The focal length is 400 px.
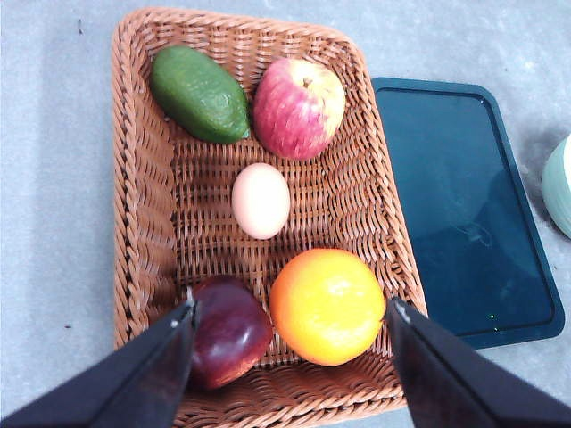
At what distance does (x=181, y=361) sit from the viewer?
0.355 ft

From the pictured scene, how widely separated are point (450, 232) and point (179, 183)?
0.250 m

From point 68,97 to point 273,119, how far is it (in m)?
0.172

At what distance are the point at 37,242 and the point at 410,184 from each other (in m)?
0.315

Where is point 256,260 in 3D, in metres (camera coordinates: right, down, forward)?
(-0.032, 0.037, 0.317)

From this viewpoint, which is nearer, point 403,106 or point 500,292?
point 500,292

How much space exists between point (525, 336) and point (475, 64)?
310mm

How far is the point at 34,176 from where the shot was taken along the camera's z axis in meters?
0.302

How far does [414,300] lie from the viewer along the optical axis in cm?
28.4

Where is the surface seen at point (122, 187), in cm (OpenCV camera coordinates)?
(-10.8, -1.6, 25.3)

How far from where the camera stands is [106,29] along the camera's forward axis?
361 mm

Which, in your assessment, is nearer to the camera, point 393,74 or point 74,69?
point 74,69

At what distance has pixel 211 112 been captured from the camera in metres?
0.297

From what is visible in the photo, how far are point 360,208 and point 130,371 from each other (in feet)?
0.846

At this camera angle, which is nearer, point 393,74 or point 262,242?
point 262,242

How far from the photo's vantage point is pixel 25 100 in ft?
1.047

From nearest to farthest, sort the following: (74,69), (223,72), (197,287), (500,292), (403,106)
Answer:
(197,287) → (223,72) → (74,69) → (500,292) → (403,106)

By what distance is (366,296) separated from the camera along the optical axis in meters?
0.264

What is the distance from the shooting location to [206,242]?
31.3 centimetres

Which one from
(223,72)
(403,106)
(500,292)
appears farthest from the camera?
(403,106)

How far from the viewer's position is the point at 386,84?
1.383ft

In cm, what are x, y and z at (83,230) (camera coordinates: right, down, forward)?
(-15.6, 1.3, 29.8)
